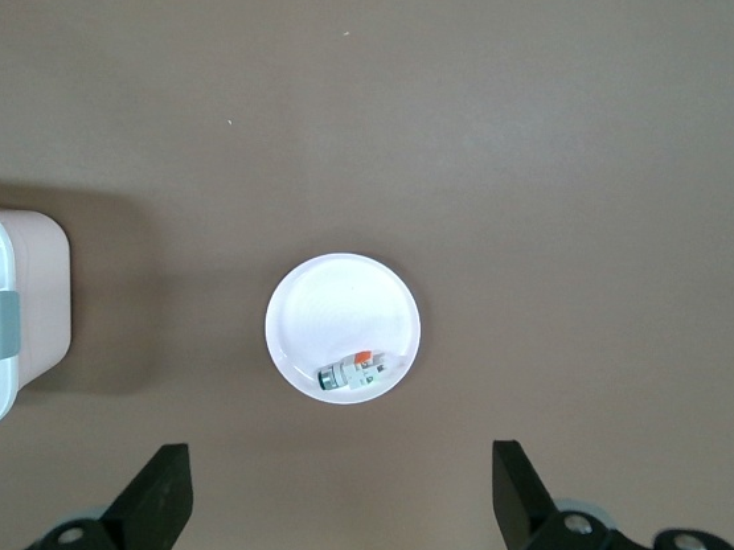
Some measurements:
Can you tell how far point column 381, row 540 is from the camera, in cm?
67.4 centimeters.
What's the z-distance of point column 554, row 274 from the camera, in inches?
23.8 inches.
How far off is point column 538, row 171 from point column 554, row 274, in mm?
123 millimeters.
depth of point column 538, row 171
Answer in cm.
58.6 centimeters.
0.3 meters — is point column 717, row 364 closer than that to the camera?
No.
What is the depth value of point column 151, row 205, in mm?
618 millimeters.
